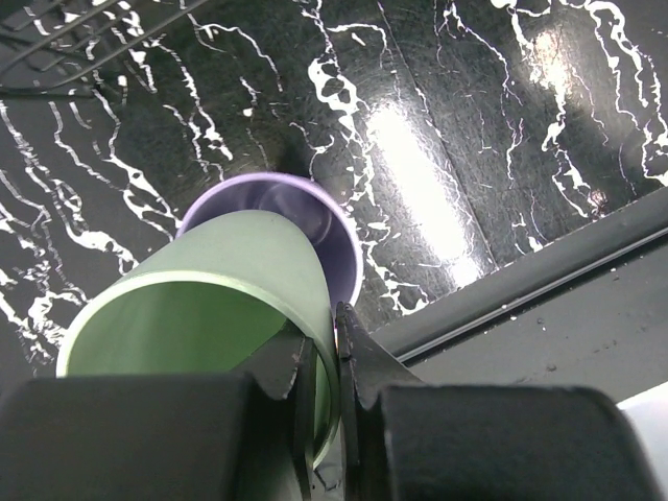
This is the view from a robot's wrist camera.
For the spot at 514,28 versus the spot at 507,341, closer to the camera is the spot at 514,28.
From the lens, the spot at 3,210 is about 12.2 inches away.
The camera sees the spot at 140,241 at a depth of 12.4 inches.
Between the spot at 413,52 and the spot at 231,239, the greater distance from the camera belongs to the spot at 413,52.
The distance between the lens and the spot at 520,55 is 10.9 inches.
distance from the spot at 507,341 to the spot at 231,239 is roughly 11.0 inches
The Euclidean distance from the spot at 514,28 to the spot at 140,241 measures 12.2 inches.
